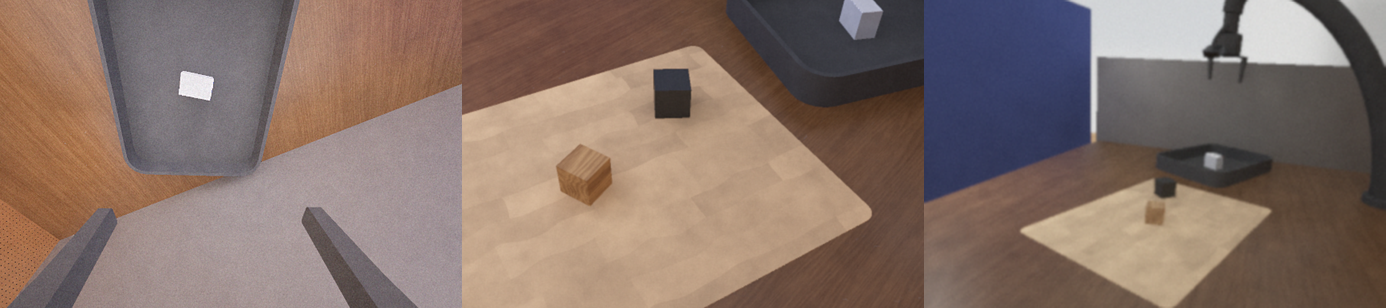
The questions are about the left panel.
Robot, how far forward along the gripper's axis is the block from your fingertips? (in cm) Answer in a sentence.
The gripper's remaining advance to be level with the block is 22.7 cm.
How big is the sideways gap from the hand to the block, and which way? (in cm) Answer in a sentence.
Measured sideways from the fingers, the position of the block is 1.8 cm left.
